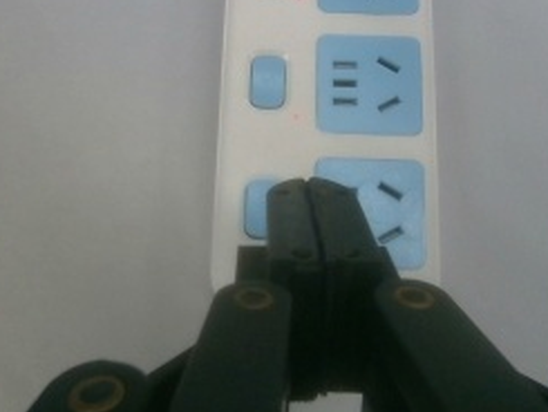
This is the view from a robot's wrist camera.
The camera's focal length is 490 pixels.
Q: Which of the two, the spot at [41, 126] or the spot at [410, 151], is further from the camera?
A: the spot at [41, 126]
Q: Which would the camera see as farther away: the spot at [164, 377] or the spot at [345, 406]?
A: the spot at [345, 406]
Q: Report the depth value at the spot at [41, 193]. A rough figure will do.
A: 18 cm
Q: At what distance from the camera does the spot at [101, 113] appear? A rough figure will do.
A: 19 cm
